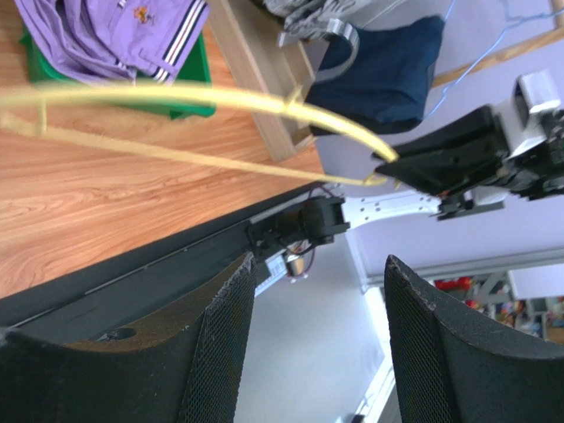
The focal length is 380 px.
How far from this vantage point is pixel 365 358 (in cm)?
93.7

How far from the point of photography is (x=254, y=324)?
670mm

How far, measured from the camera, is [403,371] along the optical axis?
0.355ft

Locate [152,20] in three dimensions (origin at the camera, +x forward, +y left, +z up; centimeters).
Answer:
(55.7, 18.1, 26.9)

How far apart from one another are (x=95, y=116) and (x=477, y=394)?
1.872 ft

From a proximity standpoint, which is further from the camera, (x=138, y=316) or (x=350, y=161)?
(x=350, y=161)

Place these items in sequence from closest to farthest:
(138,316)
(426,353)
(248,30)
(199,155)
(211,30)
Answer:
1. (426,353)
2. (138,316)
3. (199,155)
4. (211,30)
5. (248,30)

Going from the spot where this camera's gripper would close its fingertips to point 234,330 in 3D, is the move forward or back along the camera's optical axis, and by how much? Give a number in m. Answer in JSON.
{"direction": "back", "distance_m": 0.036}

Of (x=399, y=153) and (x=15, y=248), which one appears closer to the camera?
(x=399, y=153)

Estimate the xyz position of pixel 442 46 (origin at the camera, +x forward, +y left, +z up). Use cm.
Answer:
(77.8, -34.0, 35.0)

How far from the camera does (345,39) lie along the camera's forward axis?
75.2 centimetres

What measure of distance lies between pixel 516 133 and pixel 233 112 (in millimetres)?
531

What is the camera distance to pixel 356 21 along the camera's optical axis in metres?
0.756

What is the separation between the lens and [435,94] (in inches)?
30.75

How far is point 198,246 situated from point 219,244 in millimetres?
44

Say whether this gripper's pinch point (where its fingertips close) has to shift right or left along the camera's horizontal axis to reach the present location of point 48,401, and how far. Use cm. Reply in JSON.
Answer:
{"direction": "left", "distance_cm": 4.0}

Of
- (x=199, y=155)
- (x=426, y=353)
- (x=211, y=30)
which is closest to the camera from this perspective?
(x=426, y=353)

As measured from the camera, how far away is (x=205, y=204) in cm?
64.5

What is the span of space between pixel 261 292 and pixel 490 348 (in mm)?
658

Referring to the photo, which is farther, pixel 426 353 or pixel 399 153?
pixel 399 153

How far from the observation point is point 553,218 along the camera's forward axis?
75.6 centimetres

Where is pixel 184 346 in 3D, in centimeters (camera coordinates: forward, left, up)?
(7.3, 1.8, -2.5)

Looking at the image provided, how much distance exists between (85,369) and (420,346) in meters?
0.074

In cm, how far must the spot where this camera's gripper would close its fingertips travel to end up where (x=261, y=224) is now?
58.7

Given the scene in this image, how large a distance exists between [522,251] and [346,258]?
0.413 meters

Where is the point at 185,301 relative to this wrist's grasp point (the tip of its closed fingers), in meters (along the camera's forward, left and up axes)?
(-0.048, 0.040, -0.003)

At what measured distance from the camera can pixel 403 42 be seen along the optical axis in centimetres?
68.5
